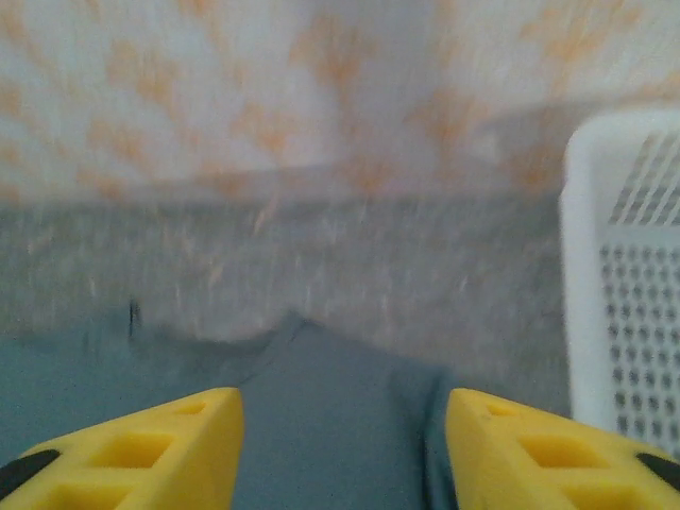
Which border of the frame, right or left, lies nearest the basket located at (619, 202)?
right
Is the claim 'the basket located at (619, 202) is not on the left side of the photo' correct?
yes
